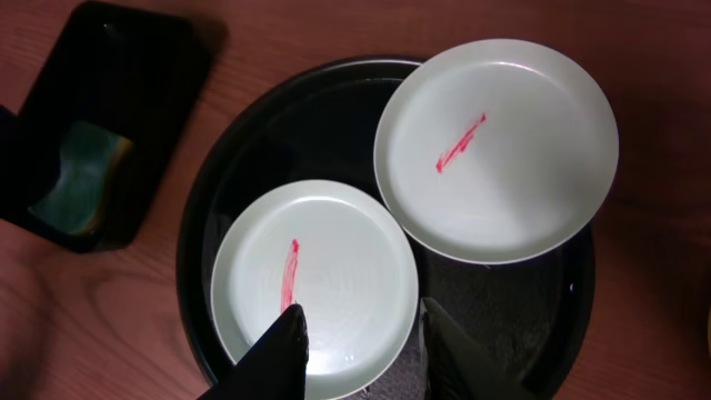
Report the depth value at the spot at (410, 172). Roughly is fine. 33 cm
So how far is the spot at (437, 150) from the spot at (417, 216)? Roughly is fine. 6 cm
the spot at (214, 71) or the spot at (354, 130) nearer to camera The spot at (354, 130)
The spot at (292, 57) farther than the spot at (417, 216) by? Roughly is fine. 8 cm
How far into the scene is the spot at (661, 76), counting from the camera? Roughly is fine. 31 cm
